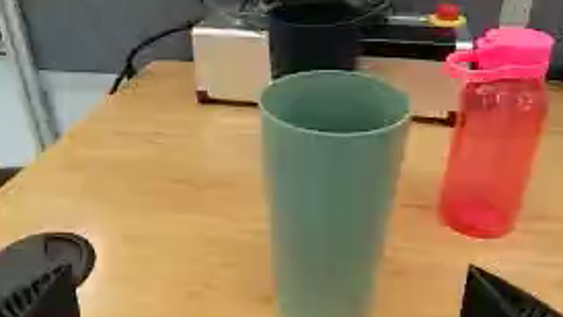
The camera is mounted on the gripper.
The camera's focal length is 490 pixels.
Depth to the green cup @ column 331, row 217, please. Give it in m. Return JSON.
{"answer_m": 0.276}
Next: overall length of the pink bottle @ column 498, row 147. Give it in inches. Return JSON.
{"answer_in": 7.0}
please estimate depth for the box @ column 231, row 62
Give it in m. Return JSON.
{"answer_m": 0.645}
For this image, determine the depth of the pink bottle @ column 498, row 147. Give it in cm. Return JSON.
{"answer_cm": 38.6}
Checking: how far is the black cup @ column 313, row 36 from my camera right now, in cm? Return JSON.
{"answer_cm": 41.8}
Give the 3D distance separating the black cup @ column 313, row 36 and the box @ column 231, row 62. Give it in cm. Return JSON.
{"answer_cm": 24.5}
